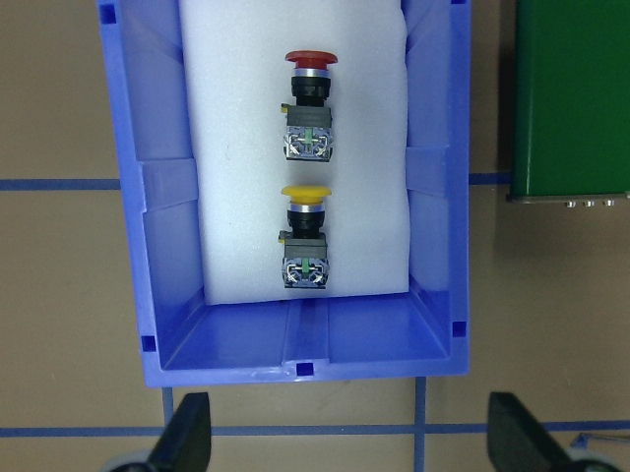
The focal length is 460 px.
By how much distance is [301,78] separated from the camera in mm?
324

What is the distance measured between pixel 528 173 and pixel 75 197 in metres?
0.371

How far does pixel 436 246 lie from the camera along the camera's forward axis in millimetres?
294

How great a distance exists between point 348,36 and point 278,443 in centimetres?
37.1

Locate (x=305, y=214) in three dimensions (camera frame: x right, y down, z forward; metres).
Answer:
(-0.009, -0.017, 0.341)

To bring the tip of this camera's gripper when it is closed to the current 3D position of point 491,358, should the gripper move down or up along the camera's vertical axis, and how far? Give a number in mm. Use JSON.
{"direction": "down", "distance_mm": 56}

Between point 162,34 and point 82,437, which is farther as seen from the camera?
point 82,437

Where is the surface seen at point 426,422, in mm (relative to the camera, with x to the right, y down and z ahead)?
(105, 178, 440)

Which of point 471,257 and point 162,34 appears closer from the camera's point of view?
point 162,34

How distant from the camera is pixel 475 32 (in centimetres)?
37.4

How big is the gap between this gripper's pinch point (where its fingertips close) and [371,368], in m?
0.123

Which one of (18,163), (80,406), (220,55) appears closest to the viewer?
(220,55)

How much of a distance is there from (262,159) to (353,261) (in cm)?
11.0

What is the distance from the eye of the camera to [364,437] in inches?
17.40

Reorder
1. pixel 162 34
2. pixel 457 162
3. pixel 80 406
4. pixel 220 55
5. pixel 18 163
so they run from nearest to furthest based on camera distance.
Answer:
1. pixel 457 162
2. pixel 162 34
3. pixel 220 55
4. pixel 18 163
5. pixel 80 406

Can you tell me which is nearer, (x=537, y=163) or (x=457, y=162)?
(x=457, y=162)

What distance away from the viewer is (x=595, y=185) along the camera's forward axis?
330 millimetres

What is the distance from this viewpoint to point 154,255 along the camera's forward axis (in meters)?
0.281

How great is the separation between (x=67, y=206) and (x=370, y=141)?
0.269 metres

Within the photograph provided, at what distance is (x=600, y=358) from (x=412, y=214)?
24.5 cm

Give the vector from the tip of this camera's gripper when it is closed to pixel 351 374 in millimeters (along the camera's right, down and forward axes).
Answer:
(9, 26, 119)

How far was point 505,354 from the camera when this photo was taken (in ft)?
1.405

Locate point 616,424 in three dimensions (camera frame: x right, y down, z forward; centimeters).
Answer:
(29.0, 18.1, 44.0)

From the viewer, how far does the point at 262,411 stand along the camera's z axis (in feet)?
1.432

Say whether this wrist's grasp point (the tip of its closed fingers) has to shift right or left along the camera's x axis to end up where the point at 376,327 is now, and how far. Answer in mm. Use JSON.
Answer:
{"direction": "right", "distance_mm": 29}

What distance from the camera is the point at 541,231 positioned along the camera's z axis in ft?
1.335

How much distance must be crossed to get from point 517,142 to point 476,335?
0.612ft
